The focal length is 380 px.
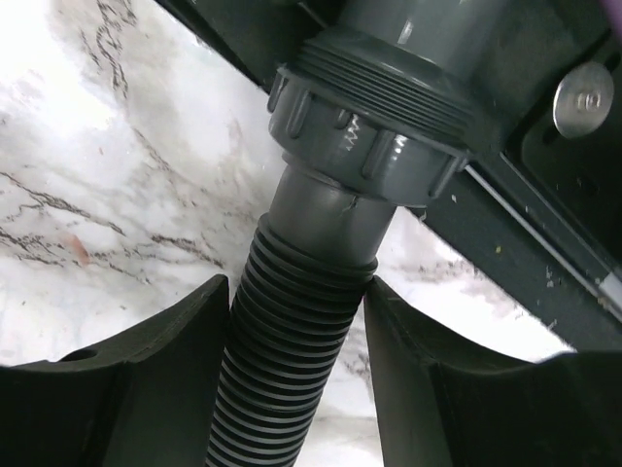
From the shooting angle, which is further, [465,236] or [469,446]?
[465,236]

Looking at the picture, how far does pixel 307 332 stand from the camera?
0.125 metres

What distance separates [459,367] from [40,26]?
155 mm

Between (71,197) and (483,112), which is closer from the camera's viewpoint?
(71,197)

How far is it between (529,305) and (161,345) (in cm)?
19.7

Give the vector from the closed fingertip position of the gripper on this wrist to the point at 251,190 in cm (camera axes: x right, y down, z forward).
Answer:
(-1.9, -3.8, 0.4)

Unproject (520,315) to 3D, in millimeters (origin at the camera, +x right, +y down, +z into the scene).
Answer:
(114, 43, 208)

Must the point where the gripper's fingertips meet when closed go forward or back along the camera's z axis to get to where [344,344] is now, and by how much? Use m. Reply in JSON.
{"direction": "forward", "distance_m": 0.039}

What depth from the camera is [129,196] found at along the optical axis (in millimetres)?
144

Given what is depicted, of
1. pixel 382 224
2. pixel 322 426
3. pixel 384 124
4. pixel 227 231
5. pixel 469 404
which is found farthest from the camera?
pixel 322 426

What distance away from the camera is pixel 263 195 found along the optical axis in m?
0.155

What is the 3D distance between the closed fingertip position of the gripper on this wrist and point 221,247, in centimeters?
3.6

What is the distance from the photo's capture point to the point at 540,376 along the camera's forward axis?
0.040m

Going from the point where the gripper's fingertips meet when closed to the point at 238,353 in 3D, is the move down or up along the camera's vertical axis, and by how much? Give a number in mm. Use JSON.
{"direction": "down", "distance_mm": 21}

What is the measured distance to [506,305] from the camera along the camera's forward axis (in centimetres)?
20.3

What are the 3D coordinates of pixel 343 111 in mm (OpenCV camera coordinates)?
(8, -33, 99)

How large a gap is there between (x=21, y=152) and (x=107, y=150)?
28mm

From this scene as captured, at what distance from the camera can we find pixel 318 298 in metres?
0.123

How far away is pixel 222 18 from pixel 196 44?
0.014 metres

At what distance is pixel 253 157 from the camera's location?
5.87 inches

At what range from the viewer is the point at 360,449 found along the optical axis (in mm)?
215

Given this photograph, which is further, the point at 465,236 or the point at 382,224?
the point at 465,236

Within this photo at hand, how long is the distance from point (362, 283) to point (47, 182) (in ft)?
0.389

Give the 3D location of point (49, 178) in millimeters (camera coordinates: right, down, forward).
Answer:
(-95, -21, 136)

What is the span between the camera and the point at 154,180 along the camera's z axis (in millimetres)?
144

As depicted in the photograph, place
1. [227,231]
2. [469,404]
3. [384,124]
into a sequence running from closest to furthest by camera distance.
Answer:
[469,404], [384,124], [227,231]
